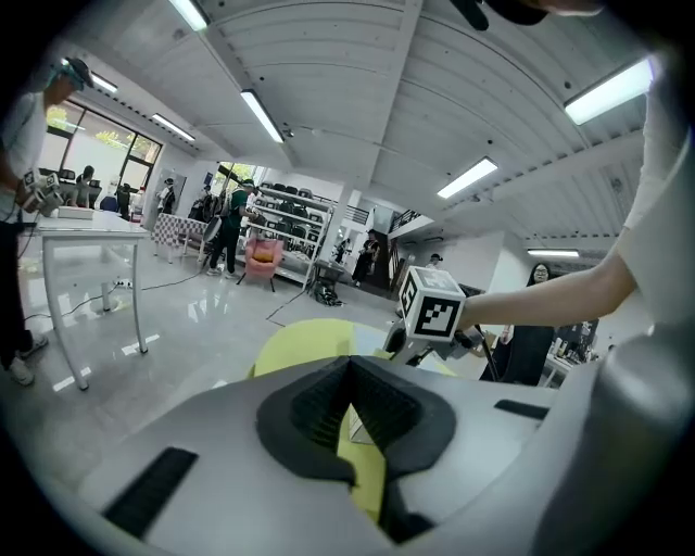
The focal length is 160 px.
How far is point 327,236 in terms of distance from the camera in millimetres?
3647

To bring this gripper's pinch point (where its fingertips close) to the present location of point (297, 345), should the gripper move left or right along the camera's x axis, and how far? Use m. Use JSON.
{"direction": "left", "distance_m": 0.129}

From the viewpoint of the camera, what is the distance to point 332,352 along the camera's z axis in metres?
0.40

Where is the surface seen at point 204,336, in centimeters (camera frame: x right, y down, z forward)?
(-118.1, 48.9, 106.8)

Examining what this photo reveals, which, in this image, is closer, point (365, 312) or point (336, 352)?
point (336, 352)

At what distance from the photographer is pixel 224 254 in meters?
3.35

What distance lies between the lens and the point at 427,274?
21.7 centimetres

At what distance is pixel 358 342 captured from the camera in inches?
15.25

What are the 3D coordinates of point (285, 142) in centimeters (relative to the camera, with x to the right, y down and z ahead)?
(-124.2, -270.3, 263.3)

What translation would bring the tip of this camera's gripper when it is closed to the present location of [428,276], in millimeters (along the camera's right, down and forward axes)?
(104, -55, 102)

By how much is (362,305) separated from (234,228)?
288.8cm

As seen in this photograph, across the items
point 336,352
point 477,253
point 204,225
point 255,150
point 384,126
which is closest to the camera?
point 336,352

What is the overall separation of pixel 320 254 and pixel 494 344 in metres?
4.78

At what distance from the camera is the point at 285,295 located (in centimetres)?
263.8

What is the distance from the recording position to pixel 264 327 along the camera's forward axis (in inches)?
62.12

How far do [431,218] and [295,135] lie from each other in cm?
350.2

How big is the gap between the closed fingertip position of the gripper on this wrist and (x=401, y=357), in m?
0.17

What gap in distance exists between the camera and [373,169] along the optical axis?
273.0cm

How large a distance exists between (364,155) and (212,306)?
3308 mm

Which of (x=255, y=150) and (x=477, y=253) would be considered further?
(x=477, y=253)

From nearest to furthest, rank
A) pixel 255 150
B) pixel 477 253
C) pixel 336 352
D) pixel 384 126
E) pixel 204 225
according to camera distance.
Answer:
pixel 336 352 → pixel 384 126 → pixel 204 225 → pixel 255 150 → pixel 477 253

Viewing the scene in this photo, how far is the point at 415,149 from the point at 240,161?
14.061 feet

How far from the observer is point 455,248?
4.40 meters

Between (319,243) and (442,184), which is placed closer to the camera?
(442,184)

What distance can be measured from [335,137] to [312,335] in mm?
3122

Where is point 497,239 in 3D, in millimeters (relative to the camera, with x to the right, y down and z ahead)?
(3484, -877, 2958)

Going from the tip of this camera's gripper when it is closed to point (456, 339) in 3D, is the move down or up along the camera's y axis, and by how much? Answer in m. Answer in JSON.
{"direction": "down", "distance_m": 0.041}
